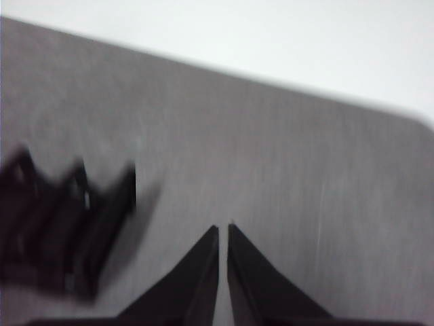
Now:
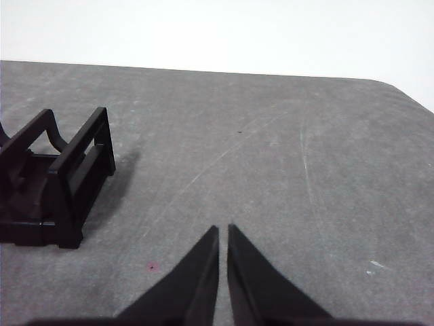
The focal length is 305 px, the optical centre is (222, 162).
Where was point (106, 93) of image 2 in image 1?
[137, 92]
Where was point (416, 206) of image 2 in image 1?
[414, 305]
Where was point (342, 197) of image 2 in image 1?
[348, 282]
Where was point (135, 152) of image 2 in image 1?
[158, 185]
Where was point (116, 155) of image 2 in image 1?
[139, 188]
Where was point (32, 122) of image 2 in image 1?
[64, 179]
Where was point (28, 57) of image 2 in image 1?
[63, 24]
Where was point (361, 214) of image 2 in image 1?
[361, 307]
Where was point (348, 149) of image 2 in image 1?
[368, 214]
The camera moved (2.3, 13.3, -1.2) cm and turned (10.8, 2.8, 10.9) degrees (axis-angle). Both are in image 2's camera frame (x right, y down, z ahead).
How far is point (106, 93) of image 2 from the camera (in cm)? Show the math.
In image 1: (137, 92)
Lens distortion: small
Without the rotation = (137, 92) rotated by (-10.8, -2.8, -10.9) degrees = (116, 168)
Parallax in y = 168 - 93 = 75 px
Pixels from centre = 168 - 162 = 6 px
Depth = (focal length * move down - pixels from centre * move ahead) / parallax = (305 * 13.3 - 6 * (-1.2)) / 75 = (4056.5 - (-7.2)) / 75 = 4063.7 / 75 = 54.2 cm
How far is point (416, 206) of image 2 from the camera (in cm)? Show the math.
In image 1: (414, 305)
Lens distortion: small
Without the rotation = (414, 305) rotated by (-10.8, -2.8, -10.9) degrees = (442, 334)
Parallax in y = 334 - 206 = 128 px
Pixels from centre = 334 - 162 = 172 px
Depth = (focal length * move down - pixels from centre * move ahead) / parallax = (305 * 13.3 - 172 * (-1.2)) / 128 = (4056.5 - (-206.4)) / 128 = 4262.9 / 128 = 33.3 cm
